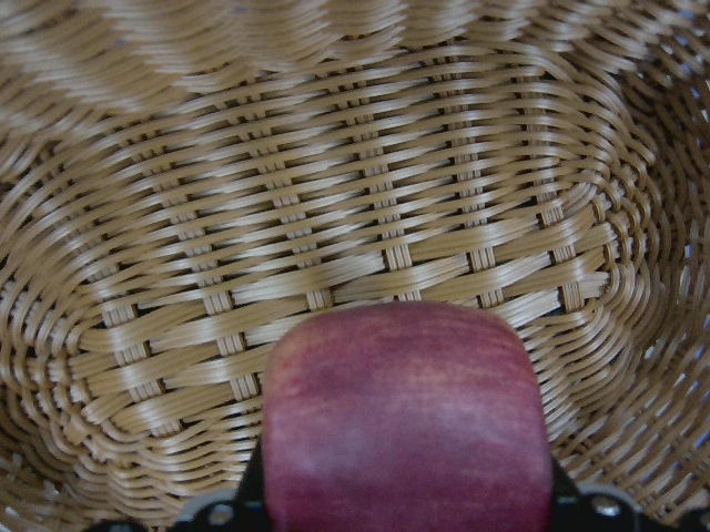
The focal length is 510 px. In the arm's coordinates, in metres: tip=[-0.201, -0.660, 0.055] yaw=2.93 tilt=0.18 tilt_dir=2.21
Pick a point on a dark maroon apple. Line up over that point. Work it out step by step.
Dark maroon apple: pixel (405, 423)
Spot straight below the gripper: (374, 395)
Offset right in the image ≈ -0.005 m (as if seen from straight overhead; perspective puts the point's pixel right of the landing spot)
Offset up in the image ≈ 0.030 m (as if seen from straight overhead; perspective puts the point's pixel below the landing spot)
Image right, in the arm's axes = (cos(yaw), sin(yaw)) = (cos(2.93), sin(2.93)) = (-0.978, 0.210)
Image up, in the arm's axes = (-sin(yaw), cos(yaw)) = (-0.210, -0.978)
Move = offset right * image right + offset up * image up = -0.005 * (-0.978, 0.210) + 0.030 * (-0.210, -0.978) = (-0.001, -0.030) m
Goal = tip + move = (-0.201, -0.660) + (-0.001, -0.030) = (-0.202, -0.690) m
Distance to move = sqrt((-0.001)^2 + (-0.030)^2) = 0.030 m
Lined up already (within 0.02 m)? 0.030 >= 0.02, so no
